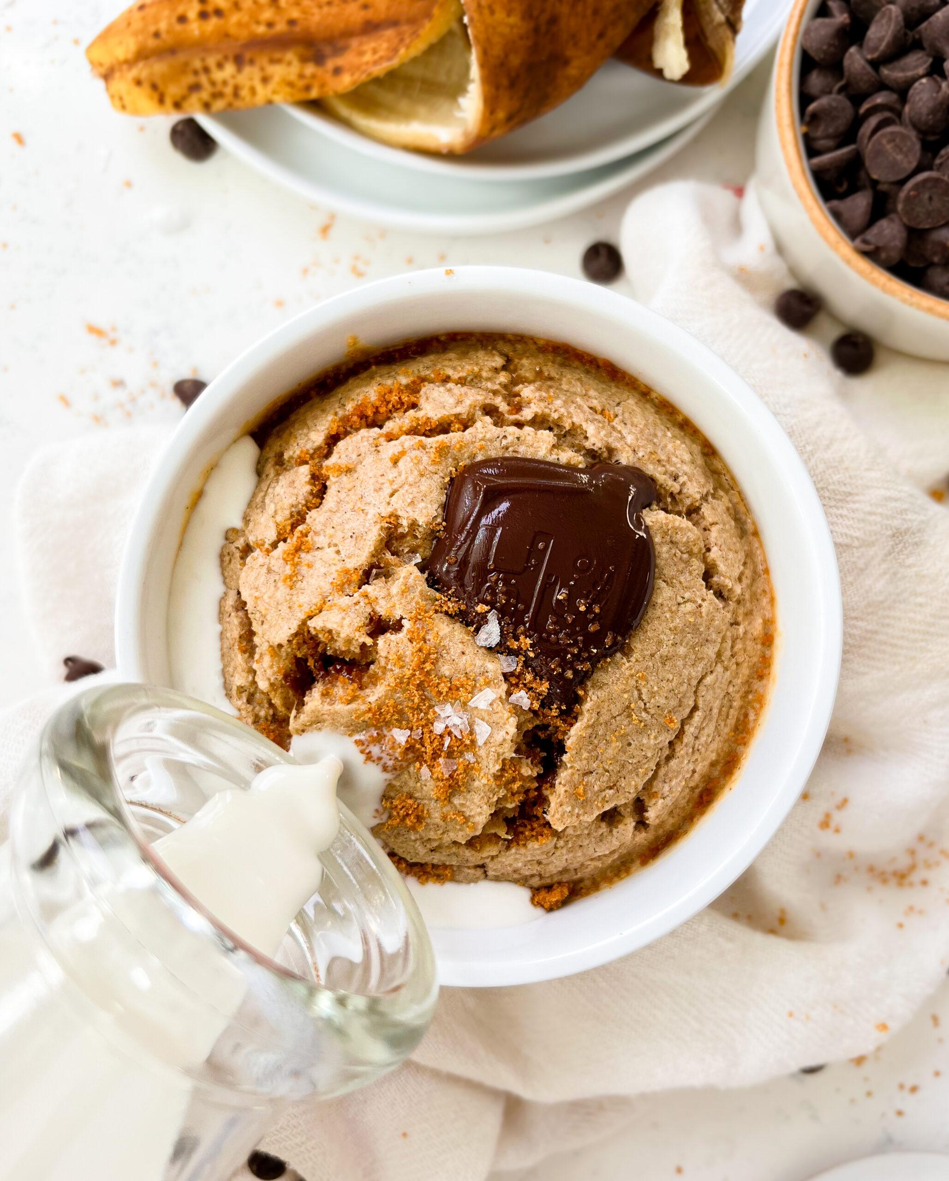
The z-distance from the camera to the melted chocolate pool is 26.3 centimeters.
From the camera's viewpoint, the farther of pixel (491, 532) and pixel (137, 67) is pixel (137, 67).
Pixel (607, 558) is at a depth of 26.5 centimeters.
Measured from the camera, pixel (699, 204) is 33.5 centimeters away.
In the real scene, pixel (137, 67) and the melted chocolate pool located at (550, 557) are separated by 14.1 centimeters, point to point.
